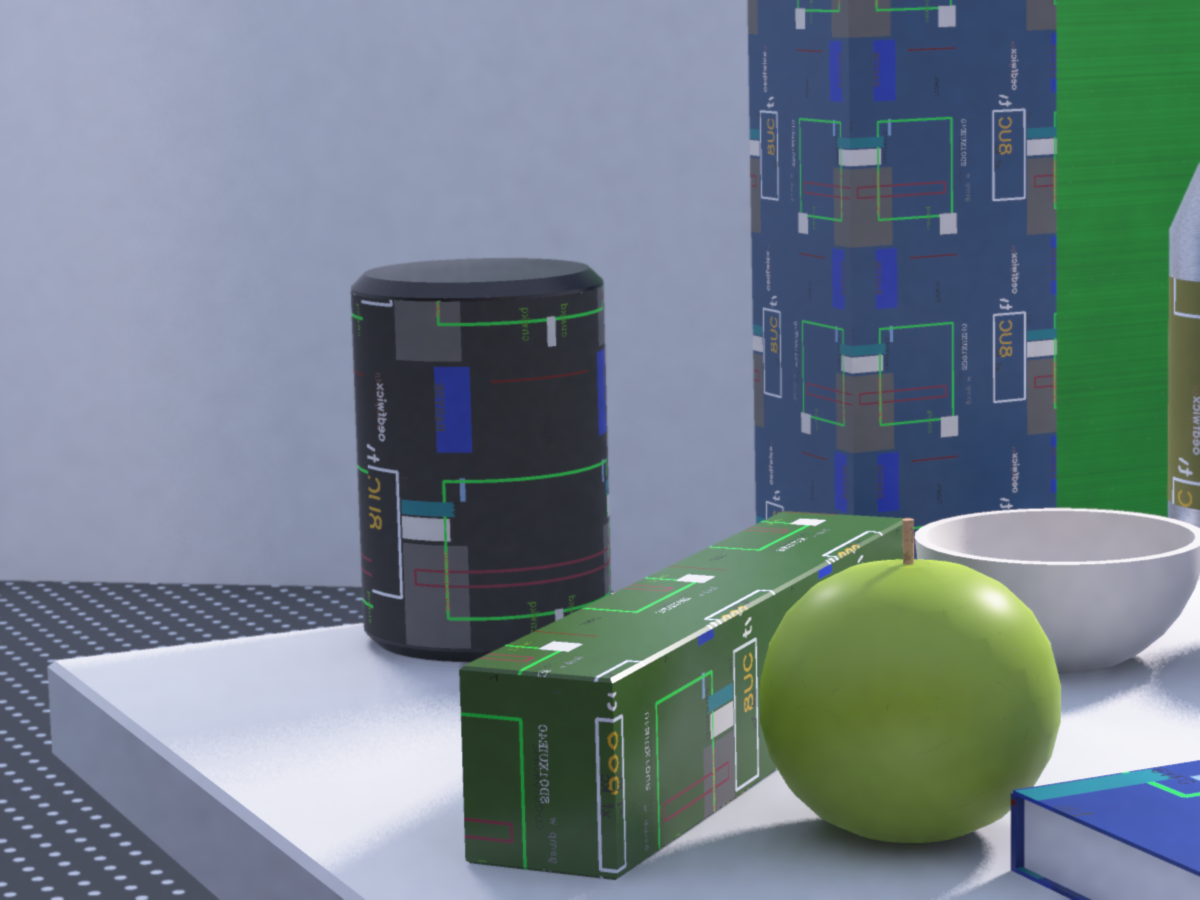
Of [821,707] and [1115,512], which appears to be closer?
[821,707]

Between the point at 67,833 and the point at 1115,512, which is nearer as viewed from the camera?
the point at 1115,512

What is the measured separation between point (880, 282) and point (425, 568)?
161 mm

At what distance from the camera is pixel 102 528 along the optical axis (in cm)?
441.4

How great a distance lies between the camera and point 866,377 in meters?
0.910

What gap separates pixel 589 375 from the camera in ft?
2.893

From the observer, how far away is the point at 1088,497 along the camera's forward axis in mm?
2328

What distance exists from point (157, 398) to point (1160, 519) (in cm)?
357.3

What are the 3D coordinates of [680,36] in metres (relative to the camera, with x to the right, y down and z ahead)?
(0.109, -0.559, 4.129)

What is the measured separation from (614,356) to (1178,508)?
3.217m

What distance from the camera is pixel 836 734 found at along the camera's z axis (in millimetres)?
670

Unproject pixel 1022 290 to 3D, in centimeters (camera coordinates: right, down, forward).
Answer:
(12.8, -4.9, 92.9)

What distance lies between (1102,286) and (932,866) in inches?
65.82

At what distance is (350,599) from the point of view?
4.268 meters

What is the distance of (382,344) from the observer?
872mm

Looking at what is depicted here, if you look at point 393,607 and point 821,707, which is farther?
point 393,607

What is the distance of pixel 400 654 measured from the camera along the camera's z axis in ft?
2.923
